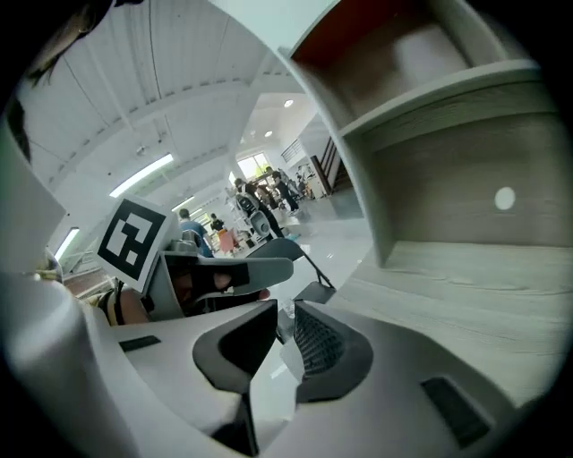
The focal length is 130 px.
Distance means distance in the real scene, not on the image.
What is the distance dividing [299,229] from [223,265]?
2966mm

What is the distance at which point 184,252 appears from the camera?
100 mm

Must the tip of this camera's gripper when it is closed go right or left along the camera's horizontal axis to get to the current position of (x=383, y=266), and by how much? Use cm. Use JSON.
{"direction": "right", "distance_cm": 24.7}

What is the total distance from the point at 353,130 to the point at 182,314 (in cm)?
36.4

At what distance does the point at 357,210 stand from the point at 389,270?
76.37 inches

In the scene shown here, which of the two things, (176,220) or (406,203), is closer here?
(176,220)

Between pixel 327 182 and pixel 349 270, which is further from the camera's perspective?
pixel 327 182

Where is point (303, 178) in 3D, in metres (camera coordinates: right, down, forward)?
(0.561, -1.900, 4.527)

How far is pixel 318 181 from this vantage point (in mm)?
4191

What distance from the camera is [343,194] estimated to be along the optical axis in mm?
3309

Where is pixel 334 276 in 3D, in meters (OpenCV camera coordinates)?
(0.526, 0.495, 1.417)

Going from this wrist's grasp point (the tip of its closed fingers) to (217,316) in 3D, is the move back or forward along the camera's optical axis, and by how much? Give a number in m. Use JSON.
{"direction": "back", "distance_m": 0.038}

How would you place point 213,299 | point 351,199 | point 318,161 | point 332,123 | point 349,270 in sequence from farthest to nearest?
point 318,161, point 351,199, point 349,270, point 332,123, point 213,299

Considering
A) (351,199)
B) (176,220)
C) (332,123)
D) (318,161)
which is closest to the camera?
(176,220)

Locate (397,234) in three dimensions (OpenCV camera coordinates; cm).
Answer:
(33.5, 0.7, 34.5)

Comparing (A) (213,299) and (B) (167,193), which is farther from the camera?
(B) (167,193)

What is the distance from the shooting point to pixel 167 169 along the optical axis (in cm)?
233.3

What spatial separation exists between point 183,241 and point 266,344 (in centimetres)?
11.5

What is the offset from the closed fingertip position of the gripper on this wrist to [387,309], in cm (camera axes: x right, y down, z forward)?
(19.6, 9.4, 9.3)

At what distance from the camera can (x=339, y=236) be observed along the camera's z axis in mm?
2124

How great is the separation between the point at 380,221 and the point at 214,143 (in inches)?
143.92

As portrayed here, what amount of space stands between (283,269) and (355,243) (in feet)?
6.05

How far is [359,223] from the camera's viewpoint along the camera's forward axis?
1.72m

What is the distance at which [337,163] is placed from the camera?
4311 mm

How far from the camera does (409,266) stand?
24.0cm

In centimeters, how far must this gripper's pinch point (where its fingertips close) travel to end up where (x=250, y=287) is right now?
3.4

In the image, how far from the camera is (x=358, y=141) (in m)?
0.25
